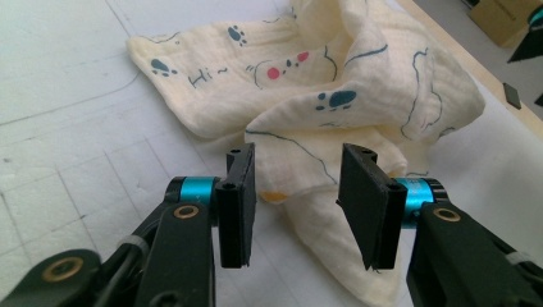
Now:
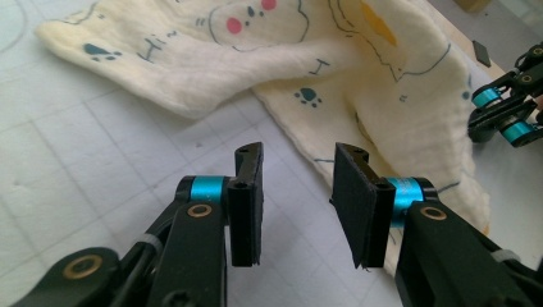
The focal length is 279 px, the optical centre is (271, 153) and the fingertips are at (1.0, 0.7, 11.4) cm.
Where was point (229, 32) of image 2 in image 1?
[268, 77]
